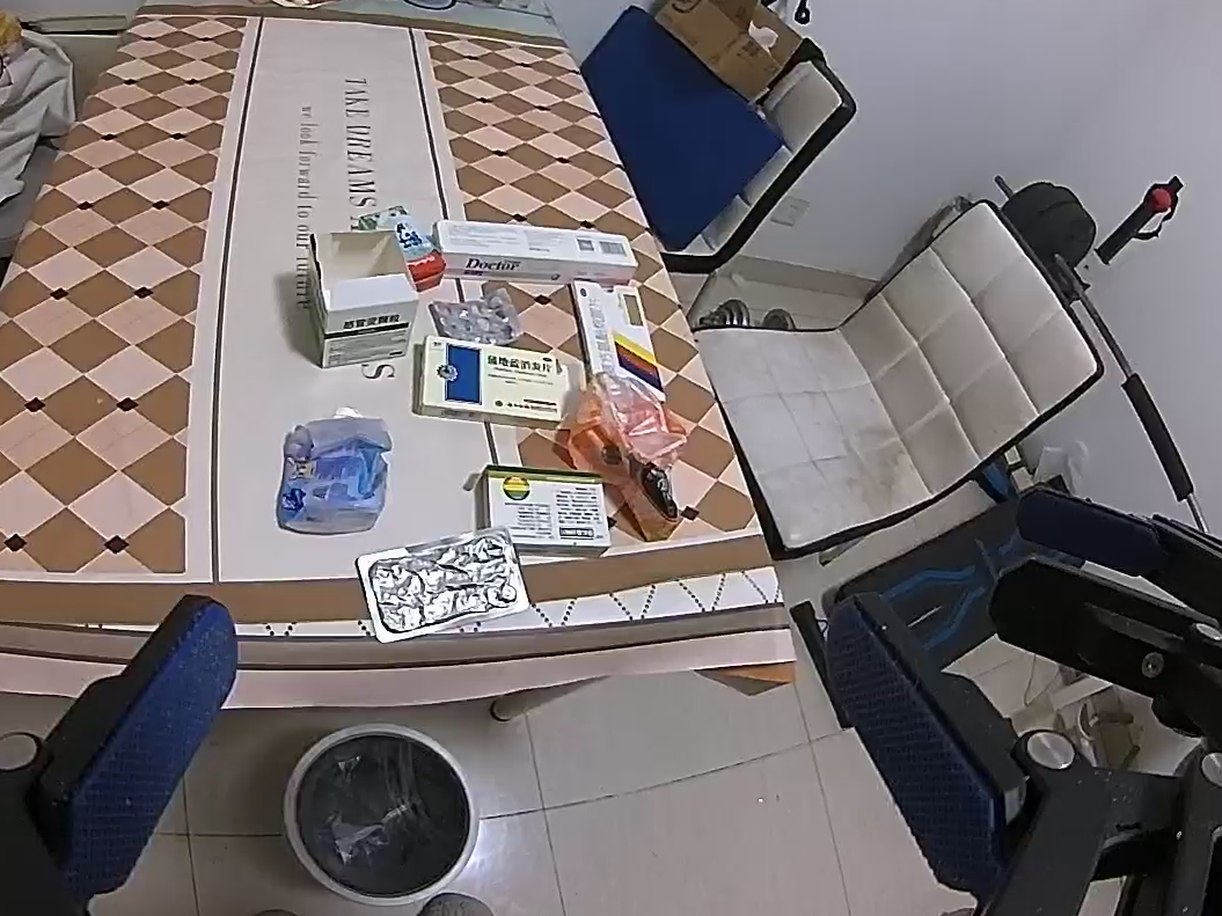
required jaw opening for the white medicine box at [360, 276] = 8.5 cm.
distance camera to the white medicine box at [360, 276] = 56.4 cm.
